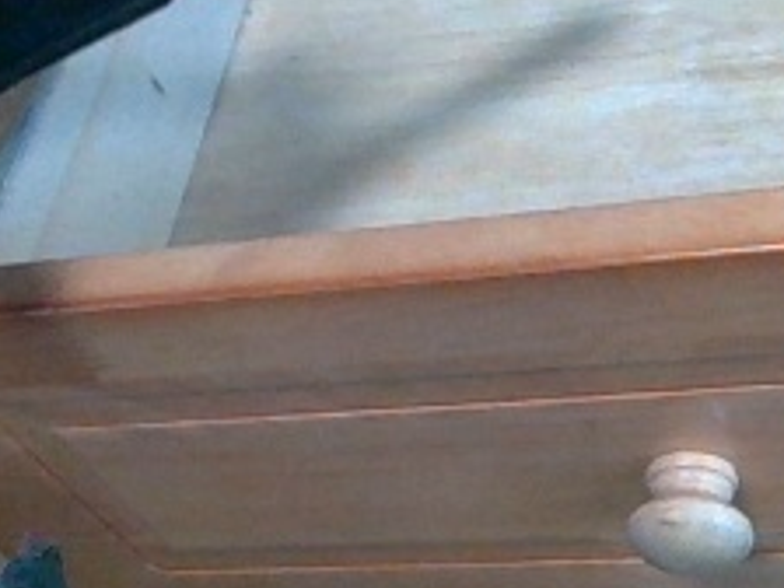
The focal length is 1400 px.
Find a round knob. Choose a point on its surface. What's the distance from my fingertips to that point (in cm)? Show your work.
Where the fingertips would meet: at (612, 582), depth ≈ 10.0 cm
Round knob: at (691, 530), depth ≈ 26.7 cm
Forward = object depth - fingertip depth = 26.7 - 10.0 = 16.7 cm
Right of the fingertips ≈ 2.8 cm
Down from the fingertips ≈ 2.8 cm
Distance = √(forward² + right² + down²) = √(16.7² + 2.8² + 2.8²) = 17.2 cm
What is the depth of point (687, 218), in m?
0.23
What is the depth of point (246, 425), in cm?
28.5
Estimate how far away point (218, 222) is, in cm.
41.6
